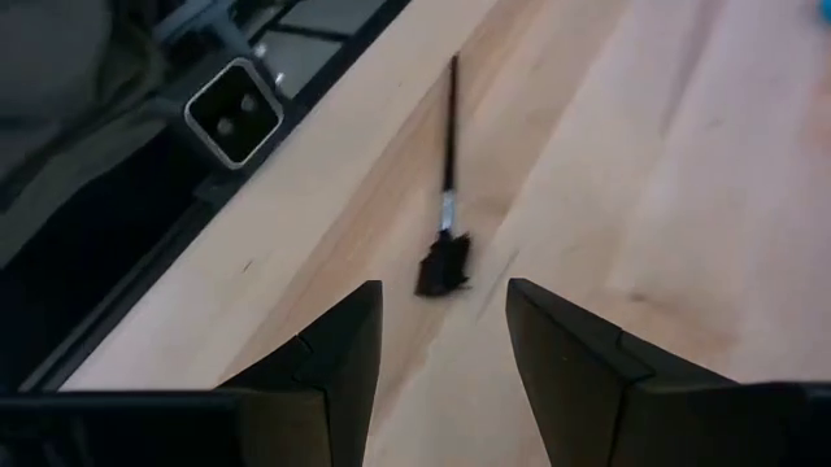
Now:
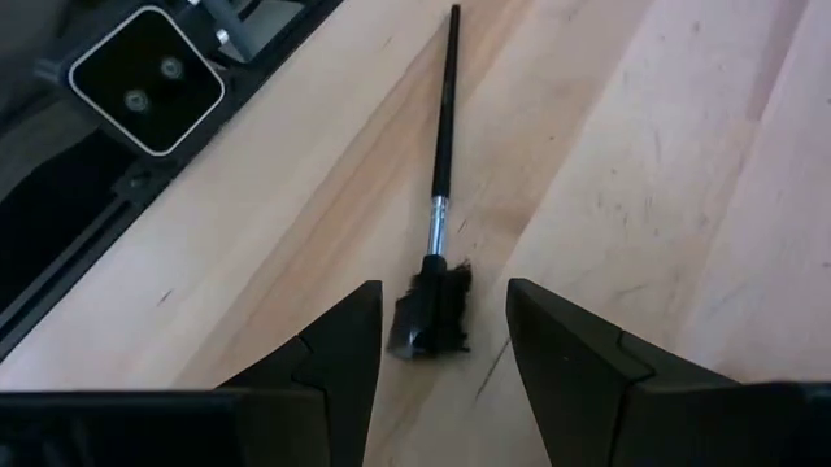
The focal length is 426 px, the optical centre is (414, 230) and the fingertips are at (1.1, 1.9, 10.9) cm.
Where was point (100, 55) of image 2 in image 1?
[205, 95]
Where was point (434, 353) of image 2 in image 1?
[445, 293]
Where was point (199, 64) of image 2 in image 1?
[263, 100]
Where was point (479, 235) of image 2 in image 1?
[476, 215]
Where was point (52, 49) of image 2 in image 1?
[171, 91]
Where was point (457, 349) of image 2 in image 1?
[462, 288]
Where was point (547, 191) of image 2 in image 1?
[522, 186]
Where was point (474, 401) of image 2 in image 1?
[476, 321]
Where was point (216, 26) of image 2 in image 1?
[272, 72]
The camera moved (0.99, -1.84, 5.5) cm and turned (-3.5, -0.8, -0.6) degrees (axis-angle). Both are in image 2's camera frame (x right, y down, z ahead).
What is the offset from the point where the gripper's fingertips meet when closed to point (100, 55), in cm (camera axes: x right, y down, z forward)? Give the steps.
Match in image 1: (205, 95)
Lens distortion: small
With the camera's turn undone = (205, 95) rotated by (3.5, 0.8, 0.6) degrees = (209, 65)
Disparity in x = 209 - 100 = 109 px
Pixels from centre = 209 - 414 = -205 px
Depth = (focal length * move right - pixels from centre * move ahead) / disparity = (426 * 0.99 - (-205) * 5.5) / 109 = (421.74 - (-1127.5)) / 109 = 1549.24 / 109 = 14.2 cm
Right of the camera = (x - centre x) * depth / focal length = (100 - 414) * 14.2 / 426 = -10.5 cm
Down from the camera = (y - centre y) * depth / focal length = (55 - 230) * 14.2 / 426 = -5.8 cm
Offset = (right, down, depth) - fingertips = (-10.5, -5.8, 14.2) - (1.1, 1.9, 10.9) = (-11.6, -7.7, 3.3) cm
Is that point where the fingertips would close? no
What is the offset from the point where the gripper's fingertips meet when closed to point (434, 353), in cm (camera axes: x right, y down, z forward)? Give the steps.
Match in image 1: (445, 293)
Lens distortion: small
With the camera's turn undone = (445, 293) rotated by (3.5, 0.8, 0.6) degrees = (450, 267)
Disparity in y = 267 - 353 = -86 px
Pixels from centre = 267 - 230 = 37 px
Depth = (focal length * move down - pixels from centre * move ahead) / disparity = (426 * (-1.84) - 37 * 5.5) / (-86) = (-783.84 - 203.5) / (-86) = -987.34 / (-86) = 11.5 cm
Right of the camera = (x - centre x) * depth / focal length = (434 - 414) * 11.5 / 426 = 0.5 cm
Down from the camera = (y - centre y) * depth / focal length = (353 - 230) * 11.5 / 426 = 3.3 cm
Offset = (right, down, depth) - fingertips = (0.5, 3.3, 11.5) - (1.1, 1.9, 10.9) = (-0.6, 1.4, 0.6) cm
Is that point where the fingertips would close? maybe
